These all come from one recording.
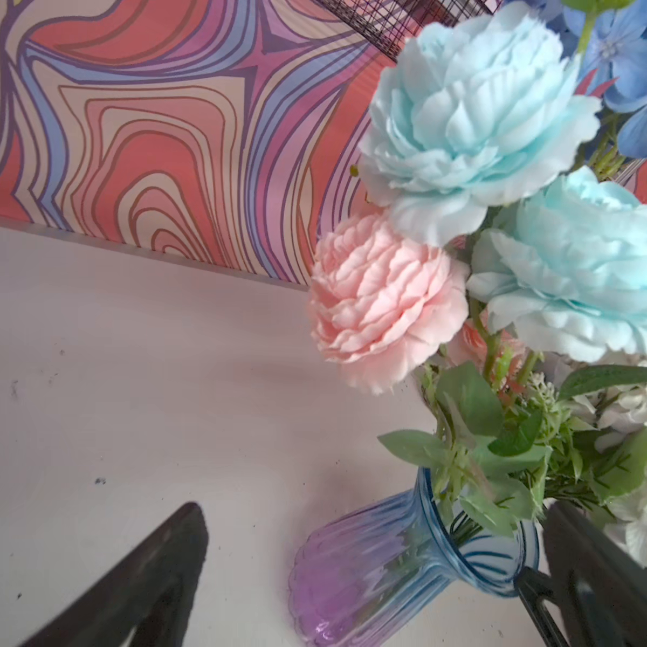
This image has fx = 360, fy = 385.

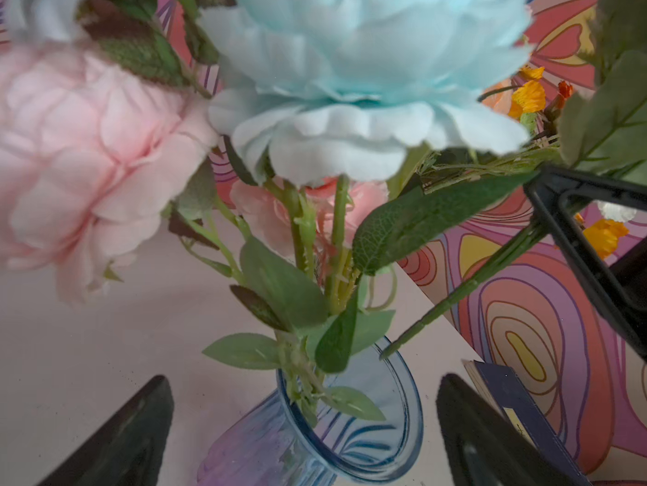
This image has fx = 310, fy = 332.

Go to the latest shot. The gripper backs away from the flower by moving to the right.
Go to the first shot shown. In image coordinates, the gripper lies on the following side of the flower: left.
